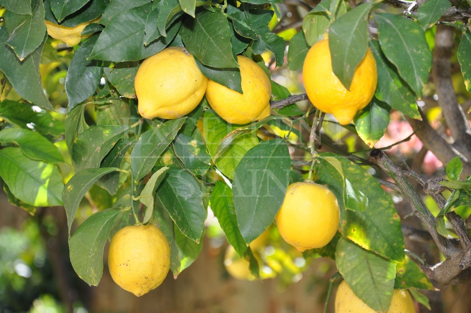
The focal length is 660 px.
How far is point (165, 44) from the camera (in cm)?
64.1
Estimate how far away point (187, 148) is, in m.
0.69
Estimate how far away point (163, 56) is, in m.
0.62
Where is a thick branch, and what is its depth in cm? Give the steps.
Position in the image: (413, 200)
Opposite edges: (375, 149), (452, 253)
Size in pixels = sqrt((452 - 375)^2 + (253 - 149)^2) = 129 px
Real size: about 13.8 cm
Distance from the camera = focal length * real size / size in pixels = 660 * 13.8 / 129 = 70.6 cm
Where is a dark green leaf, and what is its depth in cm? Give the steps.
Position in the image: (261, 187)
Opposite edges: (245, 242), (273, 140)
Size in pixels = sqrt((273 - 245)^2 + (242 - 140)^2) = 106 px
Real size: about 9.8 cm
Distance from the camera = focal length * real size / size in pixels = 660 * 9.8 / 106 = 61.0 cm
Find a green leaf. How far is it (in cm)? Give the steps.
Position in the image: (368, 220)
Opposite edges: (324, 154), (400, 259)
Size in pixels = sqrt((400 - 324)^2 + (259 - 154)^2) = 130 px
Real size: about 13.2 cm
Distance from the camera = focal length * real size / size in pixels = 660 * 13.2 / 130 = 67.0 cm
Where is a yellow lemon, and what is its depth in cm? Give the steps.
Position in the image: (333, 87)
Opposite edges: (304, 62), (368, 102)
Size in pixels = sqrt((368 - 304)^2 + (102 - 62)^2) = 75 px
Real size: about 6.4 cm
Distance from the camera = focal length * real size / size in pixels = 660 * 6.4 / 75 = 56.3 cm
